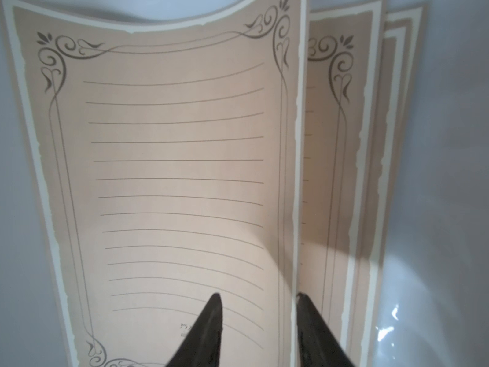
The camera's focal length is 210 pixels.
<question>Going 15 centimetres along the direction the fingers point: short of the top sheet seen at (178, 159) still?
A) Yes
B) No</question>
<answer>B</answer>
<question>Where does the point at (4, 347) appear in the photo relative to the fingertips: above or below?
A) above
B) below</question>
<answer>B</answer>
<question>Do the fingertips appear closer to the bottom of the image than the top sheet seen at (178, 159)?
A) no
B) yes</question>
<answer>B</answer>
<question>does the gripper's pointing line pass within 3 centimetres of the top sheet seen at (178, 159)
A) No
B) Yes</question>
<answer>A</answer>
